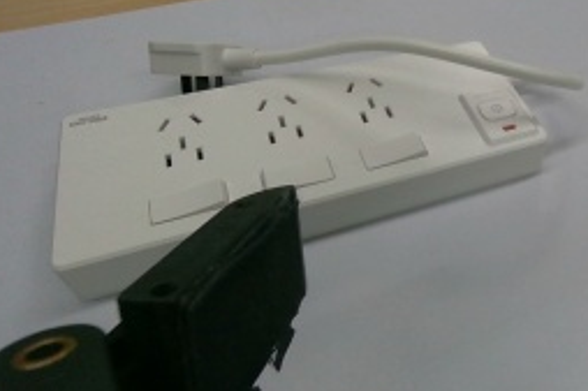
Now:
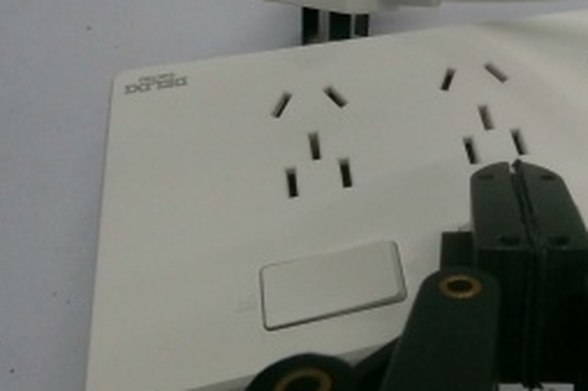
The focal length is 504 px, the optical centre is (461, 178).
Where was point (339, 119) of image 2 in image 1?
[197, 129]
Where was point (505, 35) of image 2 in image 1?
[299, 80]
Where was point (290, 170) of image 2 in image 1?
[168, 155]
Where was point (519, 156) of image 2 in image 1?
[299, 138]
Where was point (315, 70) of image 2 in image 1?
[184, 107]
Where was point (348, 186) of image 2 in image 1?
[201, 159]
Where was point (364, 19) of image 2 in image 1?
[219, 79]
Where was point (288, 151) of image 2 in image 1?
[167, 147]
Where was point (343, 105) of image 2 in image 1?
[200, 122]
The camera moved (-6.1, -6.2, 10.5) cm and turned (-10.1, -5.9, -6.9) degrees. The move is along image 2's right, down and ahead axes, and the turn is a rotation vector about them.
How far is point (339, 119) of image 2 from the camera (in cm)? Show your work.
In image 1: (197, 129)
Lens distortion: small
With the camera's turn undone = (197, 129) rotated by (10.1, 5.9, 6.9) degrees = (264, 13)
Parallax in y = 13 − 119 = -106 px
Pixels from centre = 13 − 178 = -165 px
Depth = (focal length × move down − pixels from centre × move ahead) ÷ parallax = (504 × (-6.2) − (-165) × 10.5) ÷ (-106) = (-3124.8 − (-1732.5)) ÷ (-106) = -1392.3 ÷ (-106) = 13.1 cm
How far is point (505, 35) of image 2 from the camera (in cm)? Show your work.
In image 1: (299, 80)
Lens distortion: small
With the camera's turn undone = (299, 80) rotated by (10.1, 5.9, 6.9) degrees = (366, -29)
Parallax in x = 366 − 505 = -139 px
Pixels from centre = 366 − 461 = -95 px
Depth = (focal length × move right − pixels from centre × move ahead) ÷ parallax = (504 × (-6.1) − (-95) × 10.5) ÷ (-139) = (-3074.4 − (-997.5)) ÷ (-139) = -2076.9 ÷ (-139) = 14.9 cm
